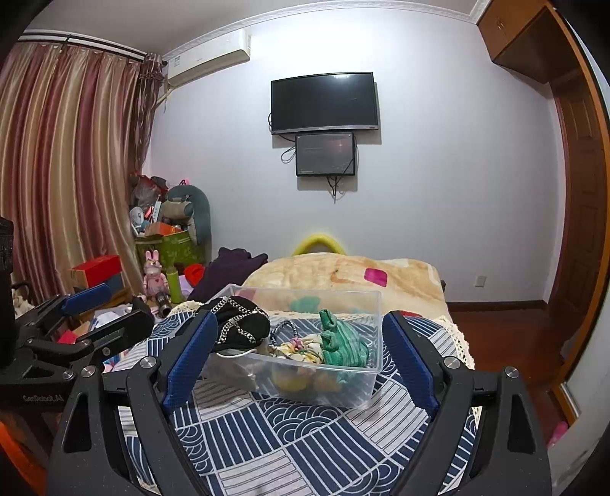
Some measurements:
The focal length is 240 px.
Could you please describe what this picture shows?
A pair of dark robot arms with blue pads reaches toward a container of cloth items on a patterned cover, in a room with a wall-mounted screen, curtains and a wooden door.

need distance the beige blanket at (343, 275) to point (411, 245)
Roughly 0.94m in a straight line.

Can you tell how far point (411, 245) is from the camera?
Approximately 1.50m.

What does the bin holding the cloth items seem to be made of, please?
It seems to be made of clear plastic.

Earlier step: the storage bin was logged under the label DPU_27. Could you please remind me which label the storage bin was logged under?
DPU_27

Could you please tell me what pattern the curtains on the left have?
Vertical stripes

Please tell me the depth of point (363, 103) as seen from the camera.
Roughly 1.27m from the viewpoint.

